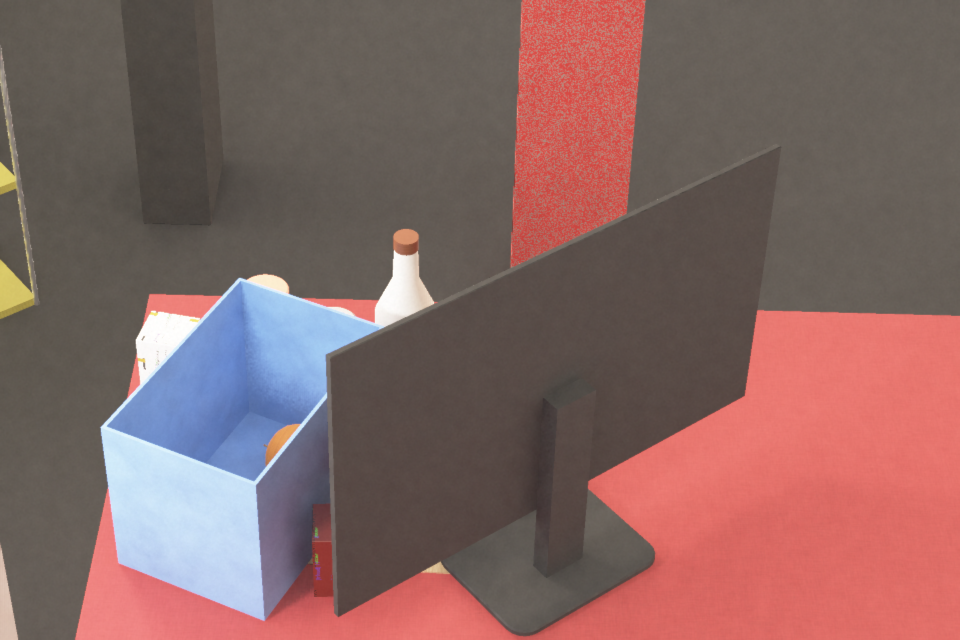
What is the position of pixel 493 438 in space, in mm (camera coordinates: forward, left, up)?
(2220, -15, -130)

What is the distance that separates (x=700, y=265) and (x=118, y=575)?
30.48 inches

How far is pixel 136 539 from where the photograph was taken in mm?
2364

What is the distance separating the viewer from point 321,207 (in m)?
4.40

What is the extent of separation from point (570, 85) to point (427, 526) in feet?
5.90

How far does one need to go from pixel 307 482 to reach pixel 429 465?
0.729 ft

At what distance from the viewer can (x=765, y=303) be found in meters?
4.19

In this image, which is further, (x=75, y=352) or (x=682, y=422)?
(x=75, y=352)

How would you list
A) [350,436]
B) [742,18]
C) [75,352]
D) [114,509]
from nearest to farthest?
[350,436] → [114,509] → [75,352] → [742,18]

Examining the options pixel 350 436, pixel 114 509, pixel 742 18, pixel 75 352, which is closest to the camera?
pixel 350 436

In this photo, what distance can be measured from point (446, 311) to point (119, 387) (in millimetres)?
2013

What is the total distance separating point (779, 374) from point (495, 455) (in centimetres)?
60.3

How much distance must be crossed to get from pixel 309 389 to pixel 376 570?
38.2cm

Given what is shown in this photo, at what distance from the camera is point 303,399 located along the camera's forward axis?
255.0 cm

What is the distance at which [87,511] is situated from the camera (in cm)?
368.7

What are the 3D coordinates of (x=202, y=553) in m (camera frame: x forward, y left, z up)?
(2.322, 0.317, -0.267)

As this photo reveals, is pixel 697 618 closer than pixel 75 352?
Yes

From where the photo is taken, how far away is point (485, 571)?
7.873 feet

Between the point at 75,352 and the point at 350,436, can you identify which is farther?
the point at 75,352

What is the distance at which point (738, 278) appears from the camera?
2356 millimetres

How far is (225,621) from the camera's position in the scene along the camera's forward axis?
7.699ft

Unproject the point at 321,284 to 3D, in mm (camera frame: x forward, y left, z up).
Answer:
(4200, 328, 73)

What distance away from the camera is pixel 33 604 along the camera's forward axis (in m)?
3.51
